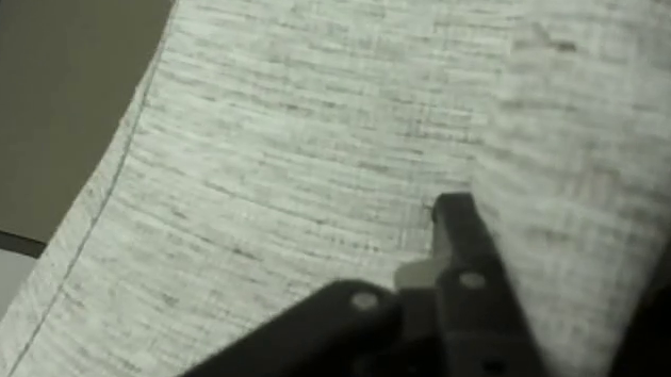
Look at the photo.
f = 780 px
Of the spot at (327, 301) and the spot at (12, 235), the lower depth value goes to the spot at (327, 301).
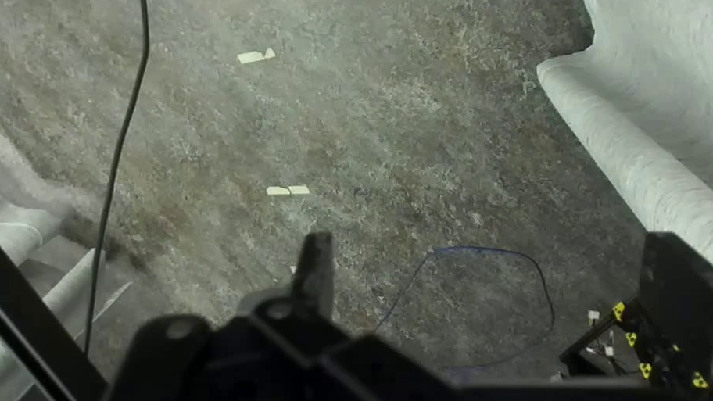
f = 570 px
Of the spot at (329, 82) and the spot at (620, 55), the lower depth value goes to the spot at (620, 55).
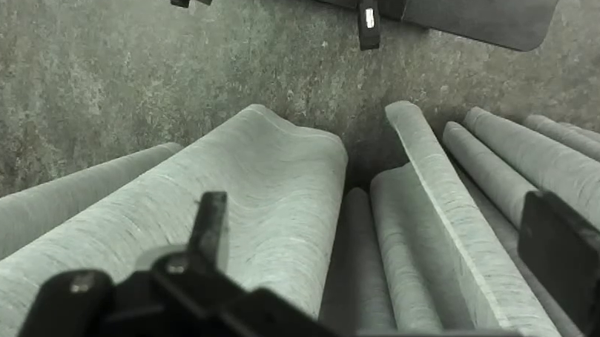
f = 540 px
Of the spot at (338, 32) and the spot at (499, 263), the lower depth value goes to the spot at (499, 263).
